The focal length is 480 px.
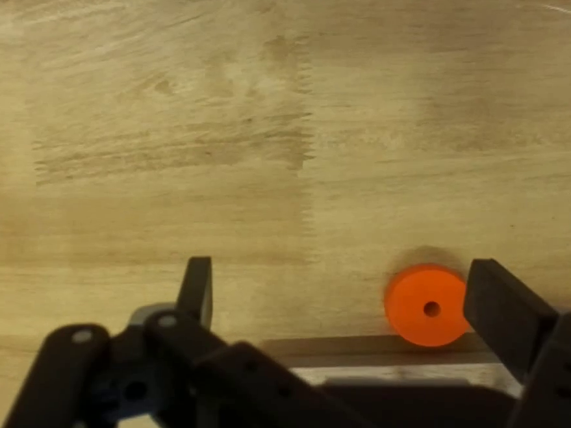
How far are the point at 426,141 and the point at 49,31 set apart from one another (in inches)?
7.02

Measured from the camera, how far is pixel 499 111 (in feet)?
0.68

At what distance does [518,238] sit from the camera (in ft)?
0.71

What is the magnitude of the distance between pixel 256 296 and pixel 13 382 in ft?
0.48

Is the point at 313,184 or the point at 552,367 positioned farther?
the point at 313,184

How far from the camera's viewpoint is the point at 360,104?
21.1cm

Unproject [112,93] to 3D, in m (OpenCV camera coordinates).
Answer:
(-0.081, -0.056, 0.218)

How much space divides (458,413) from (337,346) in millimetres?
143

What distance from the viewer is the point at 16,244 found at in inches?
9.23

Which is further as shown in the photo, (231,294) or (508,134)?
(231,294)

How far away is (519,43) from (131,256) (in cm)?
19.5

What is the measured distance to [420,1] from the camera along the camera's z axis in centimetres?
20.2

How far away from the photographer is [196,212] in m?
0.22

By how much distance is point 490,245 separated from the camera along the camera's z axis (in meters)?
0.22

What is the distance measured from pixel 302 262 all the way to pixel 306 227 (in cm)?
1.7

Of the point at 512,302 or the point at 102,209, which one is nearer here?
the point at 512,302

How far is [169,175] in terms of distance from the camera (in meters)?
0.22

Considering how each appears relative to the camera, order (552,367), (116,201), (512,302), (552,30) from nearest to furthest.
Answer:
(552,367), (512,302), (552,30), (116,201)

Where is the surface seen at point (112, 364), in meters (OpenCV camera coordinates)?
(-0.039, 0.034, 0.104)

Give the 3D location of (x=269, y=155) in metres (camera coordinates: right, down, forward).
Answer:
(-0.008, -0.027, 0.217)

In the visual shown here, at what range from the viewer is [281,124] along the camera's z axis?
0.21 m

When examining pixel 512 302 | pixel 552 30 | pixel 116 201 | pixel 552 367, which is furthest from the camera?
pixel 116 201
